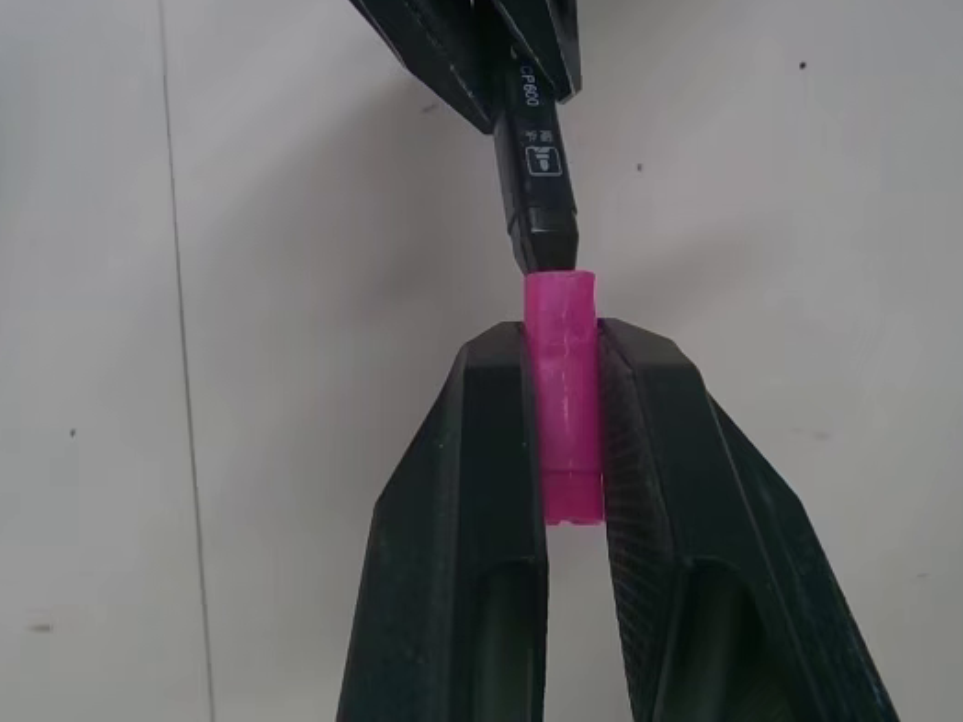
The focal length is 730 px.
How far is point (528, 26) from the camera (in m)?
0.108
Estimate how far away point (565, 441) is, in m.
0.090
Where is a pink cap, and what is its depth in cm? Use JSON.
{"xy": [561, 309], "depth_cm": 9.5}
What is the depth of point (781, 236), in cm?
15.9
